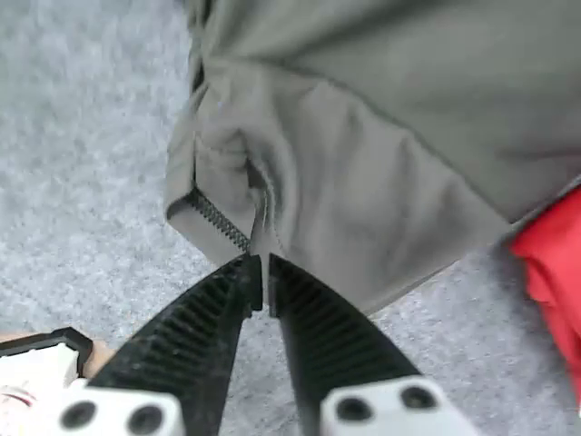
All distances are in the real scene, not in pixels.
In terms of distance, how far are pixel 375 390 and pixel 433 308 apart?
12.8cm

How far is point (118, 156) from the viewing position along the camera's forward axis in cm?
16.3

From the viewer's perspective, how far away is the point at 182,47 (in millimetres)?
148

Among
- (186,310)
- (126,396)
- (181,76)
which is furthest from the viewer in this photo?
(181,76)

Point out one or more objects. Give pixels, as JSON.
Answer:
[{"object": "olive shirt", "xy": [363, 136]}]

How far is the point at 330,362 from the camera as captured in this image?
0.290ft

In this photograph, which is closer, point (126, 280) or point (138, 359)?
point (138, 359)

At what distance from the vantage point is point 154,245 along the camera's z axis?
17.9cm

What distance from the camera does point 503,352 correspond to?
0.21 m

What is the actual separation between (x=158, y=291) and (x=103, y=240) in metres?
0.03

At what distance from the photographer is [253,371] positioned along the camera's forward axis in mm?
207

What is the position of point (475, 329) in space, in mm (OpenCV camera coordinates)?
(92, 56, 201)

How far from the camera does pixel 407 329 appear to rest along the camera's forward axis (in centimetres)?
19.9

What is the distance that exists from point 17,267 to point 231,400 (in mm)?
120

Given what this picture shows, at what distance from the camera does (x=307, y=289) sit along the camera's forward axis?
11.5 centimetres

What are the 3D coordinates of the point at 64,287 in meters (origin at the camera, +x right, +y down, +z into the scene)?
(-0.099, 0.033, 0.186)

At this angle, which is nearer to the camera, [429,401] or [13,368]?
[429,401]

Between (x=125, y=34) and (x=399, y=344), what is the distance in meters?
0.18
